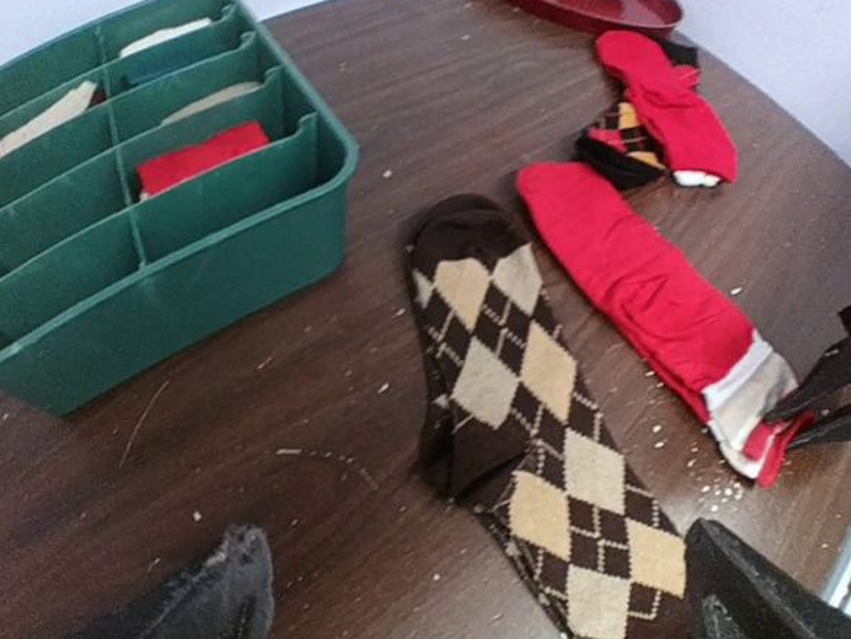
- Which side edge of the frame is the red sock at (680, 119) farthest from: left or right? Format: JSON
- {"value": "left"}
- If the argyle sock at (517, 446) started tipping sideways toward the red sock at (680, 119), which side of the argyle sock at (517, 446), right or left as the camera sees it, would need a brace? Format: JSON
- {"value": "right"}
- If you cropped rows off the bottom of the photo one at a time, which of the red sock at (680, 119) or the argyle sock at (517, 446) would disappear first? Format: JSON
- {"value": "the argyle sock"}
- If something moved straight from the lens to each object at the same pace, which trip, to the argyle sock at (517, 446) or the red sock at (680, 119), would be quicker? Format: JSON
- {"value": "the argyle sock"}
